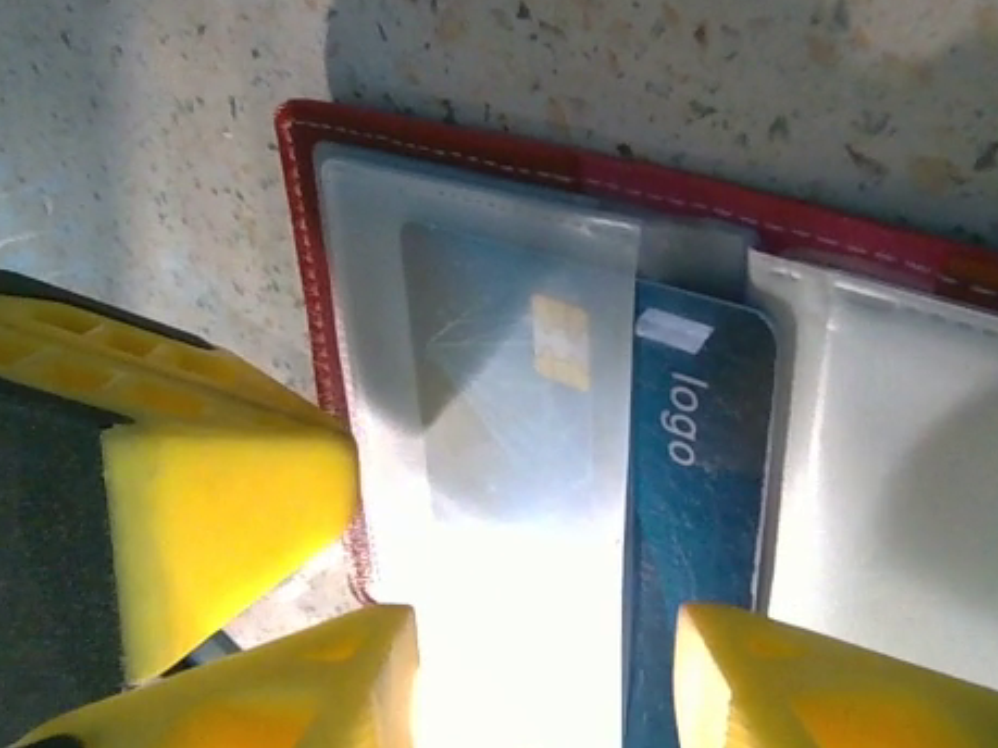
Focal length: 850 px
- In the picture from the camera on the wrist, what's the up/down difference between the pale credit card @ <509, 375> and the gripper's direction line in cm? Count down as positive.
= -1.8
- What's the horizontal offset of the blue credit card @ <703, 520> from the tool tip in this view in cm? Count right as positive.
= 1.8
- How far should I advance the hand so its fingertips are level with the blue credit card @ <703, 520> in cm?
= 0.9
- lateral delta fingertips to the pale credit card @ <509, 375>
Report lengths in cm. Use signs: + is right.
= -0.5
